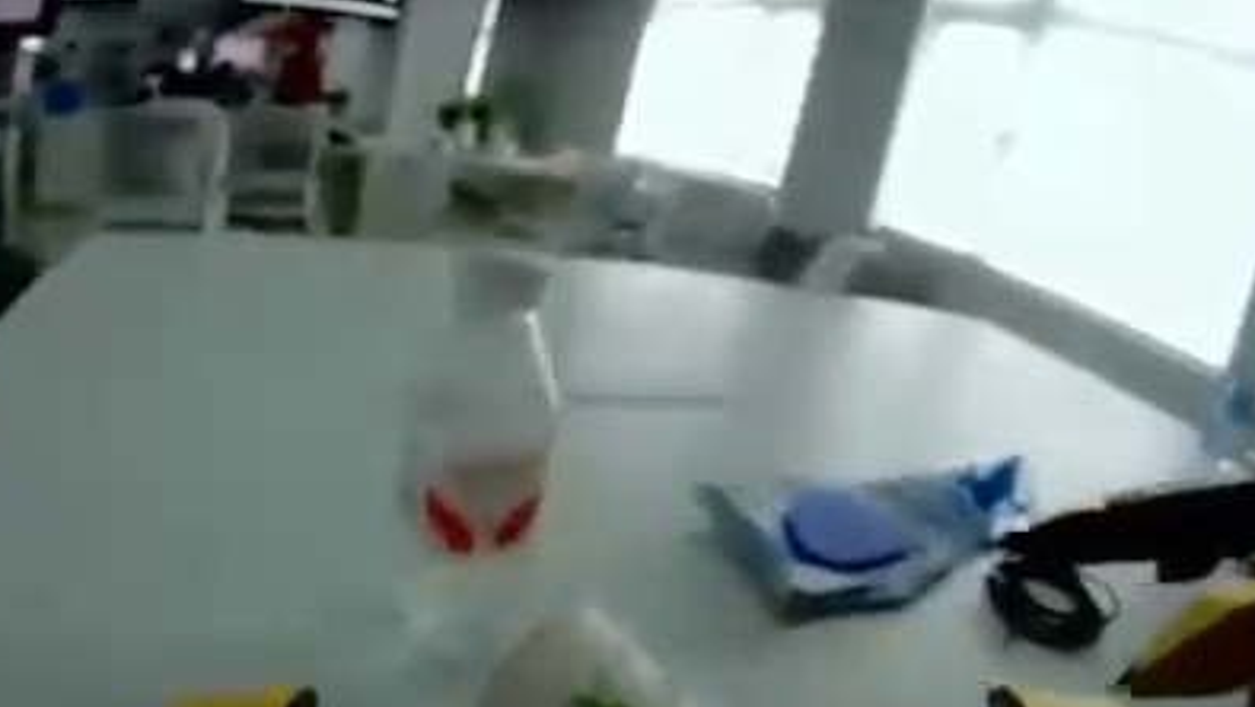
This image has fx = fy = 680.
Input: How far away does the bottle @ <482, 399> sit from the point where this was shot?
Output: About 23.5 centimeters.
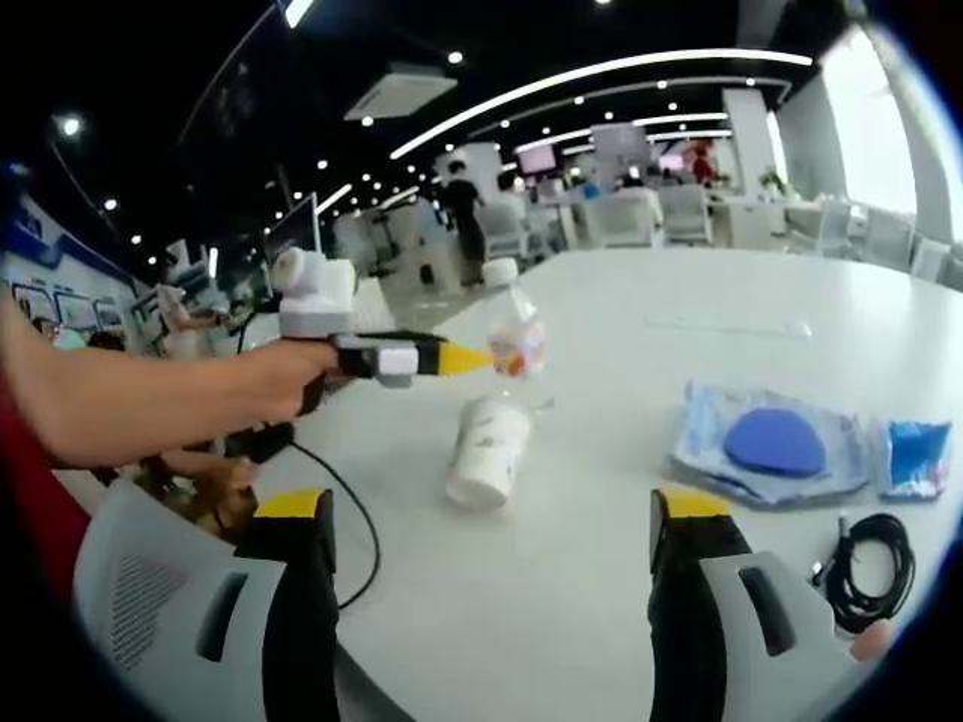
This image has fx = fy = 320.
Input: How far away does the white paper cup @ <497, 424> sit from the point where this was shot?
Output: About 26.8 centimeters.
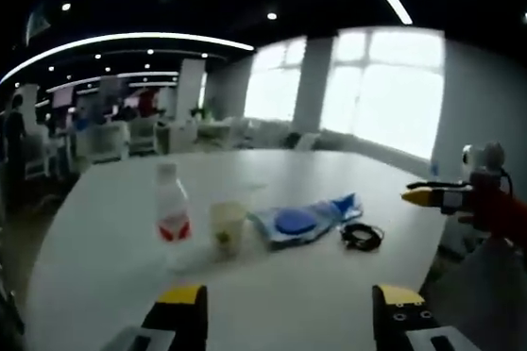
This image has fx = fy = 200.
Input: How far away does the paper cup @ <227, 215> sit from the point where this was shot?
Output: About 33.8 centimeters.
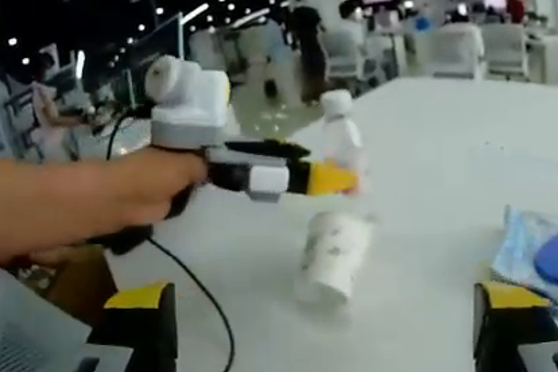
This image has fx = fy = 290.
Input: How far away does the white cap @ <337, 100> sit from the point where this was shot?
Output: About 29.9 centimeters.
